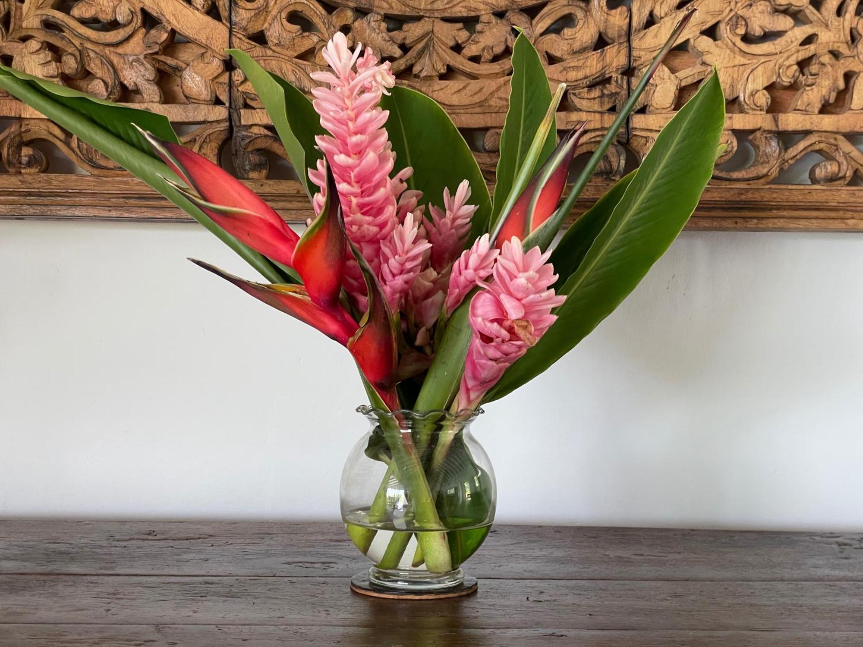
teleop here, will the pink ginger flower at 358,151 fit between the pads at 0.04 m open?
no
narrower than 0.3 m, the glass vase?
yes
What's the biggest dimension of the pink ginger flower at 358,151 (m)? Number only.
0.21
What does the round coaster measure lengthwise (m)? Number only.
0.11
